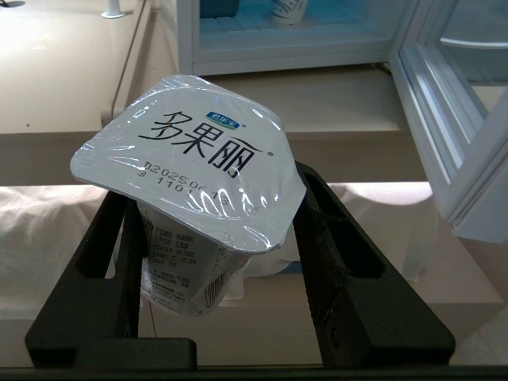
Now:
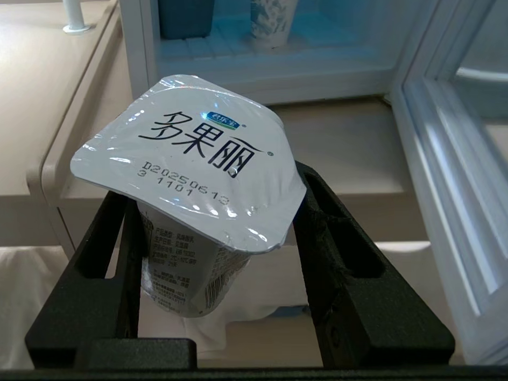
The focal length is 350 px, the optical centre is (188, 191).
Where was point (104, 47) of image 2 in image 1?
[143, 27]
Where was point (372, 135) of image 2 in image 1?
[373, 93]
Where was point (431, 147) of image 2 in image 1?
[421, 91]
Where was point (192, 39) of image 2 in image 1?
[222, 17]
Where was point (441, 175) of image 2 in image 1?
[427, 108]
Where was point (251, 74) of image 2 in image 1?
[274, 43]
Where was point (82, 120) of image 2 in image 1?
[135, 79]
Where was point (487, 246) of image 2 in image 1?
[458, 145]
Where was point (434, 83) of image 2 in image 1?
[424, 47]
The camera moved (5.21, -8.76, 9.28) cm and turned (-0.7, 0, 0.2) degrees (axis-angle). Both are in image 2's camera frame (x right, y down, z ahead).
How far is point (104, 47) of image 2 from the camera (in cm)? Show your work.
Match in image 1: (143, 27)
Lens distortion: small
Without the rotation = (143, 27) rotated by (0.7, 0, -0.2) degrees = (142, 22)
Parallax in x = 142 - 104 = 38 px
Pixels from centre = 142 - 188 = -46 px
Depth = (focal length * move right - pixels from centre * move ahead) / parallax = (350 * 5.21 - (-46) * 9.28) / 38 = (1823.5 - (-426.88)) / 38 = 2250.38 / 38 = 59.2 cm
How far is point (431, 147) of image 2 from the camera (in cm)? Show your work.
Match in image 1: (421, 91)
Lens distortion: small
Without the rotation = (421, 91) rotated by (0.7, 0, -0.2) degrees = (421, 86)
Parallax in y = 86 - 147 = -61 px
Pixels from centre = 86 - 191 = -105 px
Depth = (focal length * move down - pixels from centre * move ahead) / parallax = (350 * (-8.76) - (-105) * 9.28) / (-61) = (-3066 - (-974.4)) / (-61) = -2091.6 / (-61) = 34.3 cm
